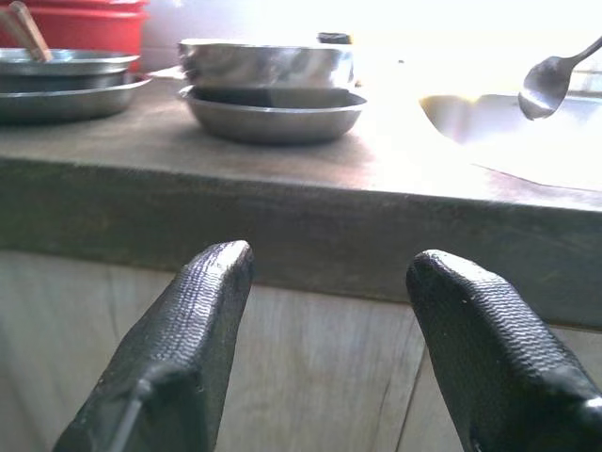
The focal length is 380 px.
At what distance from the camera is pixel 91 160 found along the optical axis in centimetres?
25.3

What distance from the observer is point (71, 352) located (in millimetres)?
381

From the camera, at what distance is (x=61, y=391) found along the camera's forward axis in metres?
0.419

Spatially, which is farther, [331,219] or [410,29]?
[410,29]

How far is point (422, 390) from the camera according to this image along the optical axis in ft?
1.068

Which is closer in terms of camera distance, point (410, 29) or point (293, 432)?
point (293, 432)

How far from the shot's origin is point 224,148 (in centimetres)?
28.8

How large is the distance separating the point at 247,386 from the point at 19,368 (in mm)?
258

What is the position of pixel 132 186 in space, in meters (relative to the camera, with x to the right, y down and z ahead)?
(-0.111, -0.025, 0.248)

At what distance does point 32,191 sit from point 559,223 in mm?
335

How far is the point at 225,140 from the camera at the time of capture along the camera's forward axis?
1.008 feet

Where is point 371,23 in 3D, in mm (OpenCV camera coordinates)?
(122, -369, 699)

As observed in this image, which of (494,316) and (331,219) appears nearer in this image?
(494,316)

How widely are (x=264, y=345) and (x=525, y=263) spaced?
0.209 meters

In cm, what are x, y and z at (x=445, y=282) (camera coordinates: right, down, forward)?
(3.1, 1.3, 8.4)

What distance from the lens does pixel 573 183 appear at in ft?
0.825

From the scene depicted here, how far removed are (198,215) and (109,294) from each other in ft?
0.473

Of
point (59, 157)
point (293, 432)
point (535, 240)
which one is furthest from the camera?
point (293, 432)

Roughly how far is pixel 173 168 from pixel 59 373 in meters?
0.303

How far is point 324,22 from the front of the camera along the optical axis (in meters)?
0.712

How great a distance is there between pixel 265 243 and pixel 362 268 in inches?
2.56

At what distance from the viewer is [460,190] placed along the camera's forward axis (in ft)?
0.750

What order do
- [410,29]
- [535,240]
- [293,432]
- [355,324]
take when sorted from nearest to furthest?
[535,240], [355,324], [293,432], [410,29]
